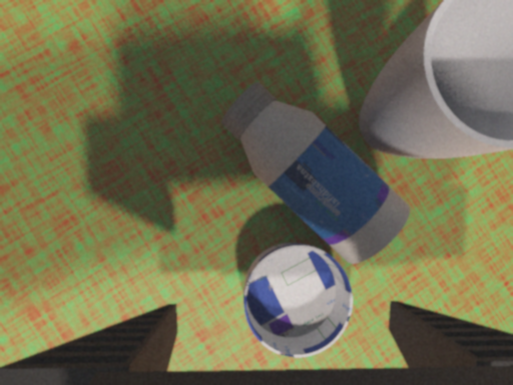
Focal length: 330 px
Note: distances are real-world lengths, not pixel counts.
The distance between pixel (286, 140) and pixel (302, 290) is 3.6 inches.
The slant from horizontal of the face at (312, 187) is 29°.
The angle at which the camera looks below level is 84°.
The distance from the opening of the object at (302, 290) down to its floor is 0.8 inches.
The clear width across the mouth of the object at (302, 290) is 2.2 inches.
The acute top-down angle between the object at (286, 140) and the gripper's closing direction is 43°.
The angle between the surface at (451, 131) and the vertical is 1°.
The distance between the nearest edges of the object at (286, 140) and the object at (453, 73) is 0.6 inches.
